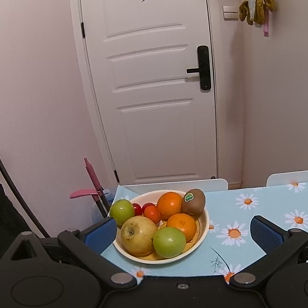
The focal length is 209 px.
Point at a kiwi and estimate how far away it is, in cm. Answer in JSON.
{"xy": [193, 201], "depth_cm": 40.6}
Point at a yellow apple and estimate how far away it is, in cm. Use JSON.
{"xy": [138, 236], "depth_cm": 34.1}
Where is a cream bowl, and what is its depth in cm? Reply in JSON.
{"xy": [202, 237], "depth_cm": 36.5}
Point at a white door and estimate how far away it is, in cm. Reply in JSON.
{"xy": [155, 89], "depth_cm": 121.1}
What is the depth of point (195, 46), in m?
1.06
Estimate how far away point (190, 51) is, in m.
1.08
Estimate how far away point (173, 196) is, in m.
0.44
